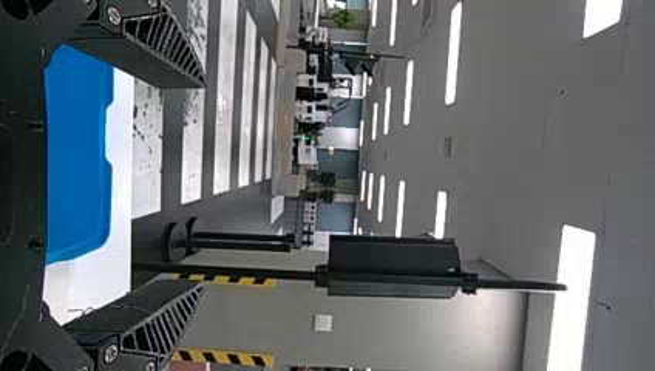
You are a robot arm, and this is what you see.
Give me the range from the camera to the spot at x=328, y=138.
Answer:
Approximately 12.6 m.
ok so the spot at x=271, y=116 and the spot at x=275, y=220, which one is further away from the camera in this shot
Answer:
The spot at x=275, y=220.
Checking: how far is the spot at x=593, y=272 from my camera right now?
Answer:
Approximately 1.9 m.
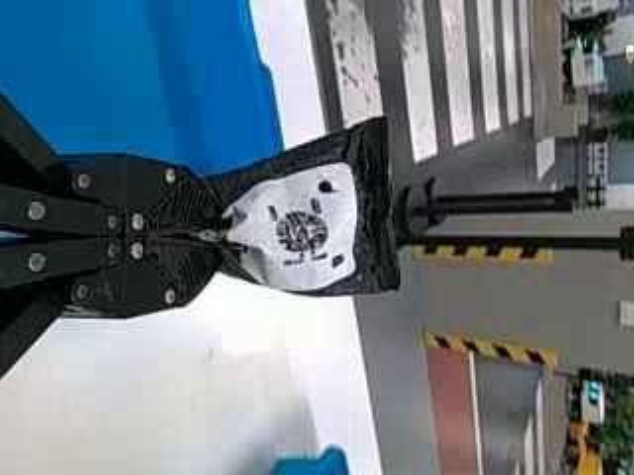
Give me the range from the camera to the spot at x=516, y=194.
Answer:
Approximately 2.2 m.
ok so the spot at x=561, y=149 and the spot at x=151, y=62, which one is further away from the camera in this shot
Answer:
The spot at x=561, y=149.
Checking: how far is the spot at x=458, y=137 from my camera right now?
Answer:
Approximately 3.3 m.
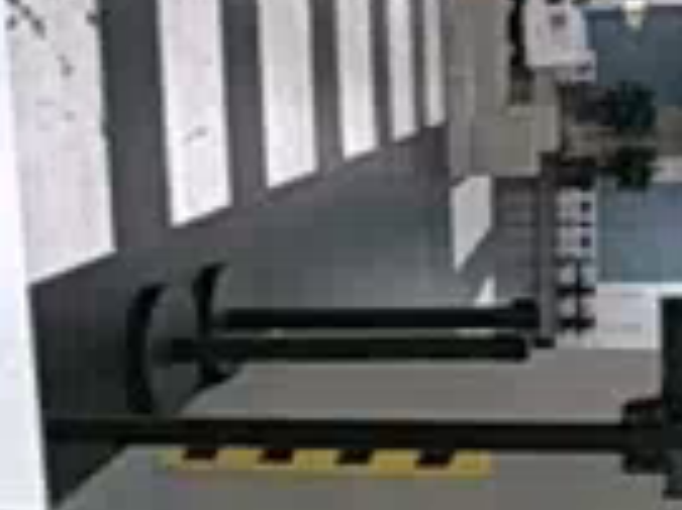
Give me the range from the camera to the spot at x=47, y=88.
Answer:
Approximately 2.2 m.
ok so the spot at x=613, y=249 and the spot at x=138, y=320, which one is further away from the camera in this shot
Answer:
The spot at x=613, y=249.
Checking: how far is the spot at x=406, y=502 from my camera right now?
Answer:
Approximately 2.6 m.
